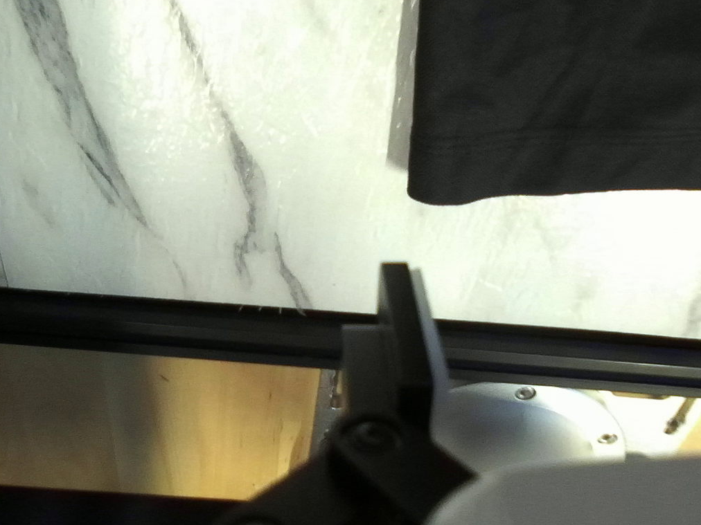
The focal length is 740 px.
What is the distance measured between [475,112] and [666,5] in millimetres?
64

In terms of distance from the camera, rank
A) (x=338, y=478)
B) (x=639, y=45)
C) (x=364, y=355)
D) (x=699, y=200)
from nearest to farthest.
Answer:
(x=338, y=478) < (x=364, y=355) < (x=639, y=45) < (x=699, y=200)

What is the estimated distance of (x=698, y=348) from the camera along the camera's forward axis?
343 mm

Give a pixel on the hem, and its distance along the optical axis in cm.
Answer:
(687,162), 27.5 cm

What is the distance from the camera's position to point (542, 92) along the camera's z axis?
257 millimetres

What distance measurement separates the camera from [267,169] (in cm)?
28.1

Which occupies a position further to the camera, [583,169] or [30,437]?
[30,437]

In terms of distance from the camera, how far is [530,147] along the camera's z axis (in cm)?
26.8

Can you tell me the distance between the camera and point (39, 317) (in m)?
0.313

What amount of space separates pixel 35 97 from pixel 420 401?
0.677 ft

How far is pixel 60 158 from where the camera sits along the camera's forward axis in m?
0.277

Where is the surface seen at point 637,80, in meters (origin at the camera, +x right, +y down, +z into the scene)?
(0.093, -0.059, 0.256)

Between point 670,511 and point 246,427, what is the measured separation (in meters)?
0.330

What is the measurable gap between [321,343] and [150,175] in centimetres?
10.1

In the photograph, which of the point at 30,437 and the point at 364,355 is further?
the point at 30,437

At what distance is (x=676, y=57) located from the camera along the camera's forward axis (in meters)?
0.251

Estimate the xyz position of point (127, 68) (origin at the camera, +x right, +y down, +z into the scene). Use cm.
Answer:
(-7.5, -6.5, 25.6)

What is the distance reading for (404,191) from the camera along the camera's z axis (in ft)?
0.948
